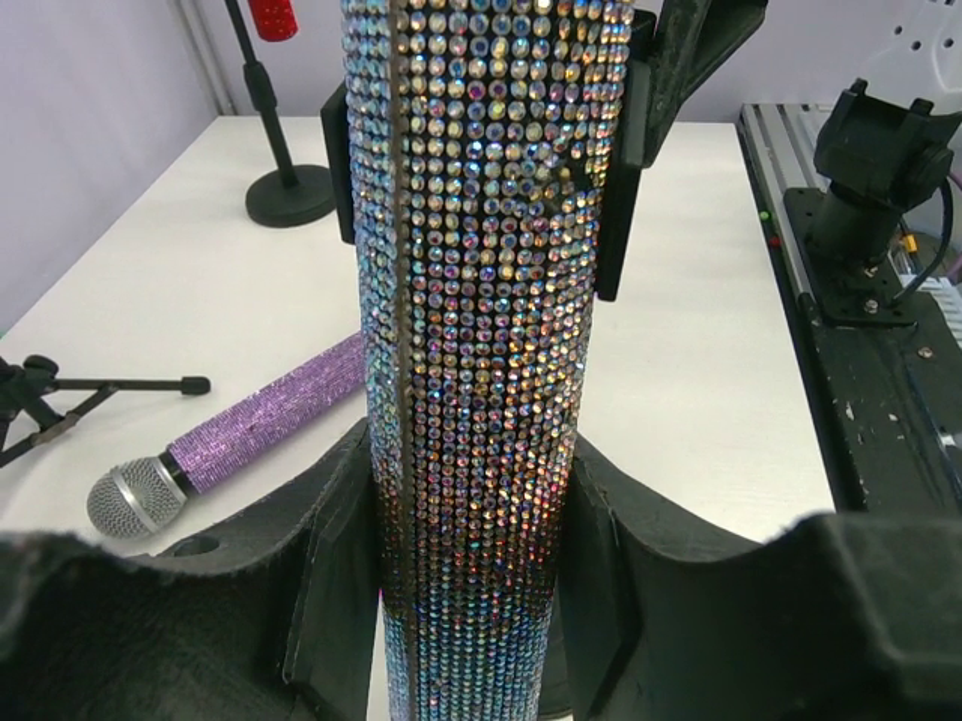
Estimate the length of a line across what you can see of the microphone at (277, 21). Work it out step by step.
True span ≈ 3.9 cm
Edges: (254, 21), (296, 21)
Span in the image = 296 − 254 = 42 px
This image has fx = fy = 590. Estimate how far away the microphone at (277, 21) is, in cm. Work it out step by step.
Depth = focal length × true span ÷ span in the image = 590 × 3.9 ÷ 42 = 54.8 cm
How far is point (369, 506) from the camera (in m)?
0.10
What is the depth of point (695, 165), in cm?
66.7
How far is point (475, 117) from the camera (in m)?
0.07
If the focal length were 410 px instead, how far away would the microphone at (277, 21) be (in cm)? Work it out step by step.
Depth = focal length × true span ÷ span in the image = 410 × 3.9 ÷ 42 = 38.1 cm
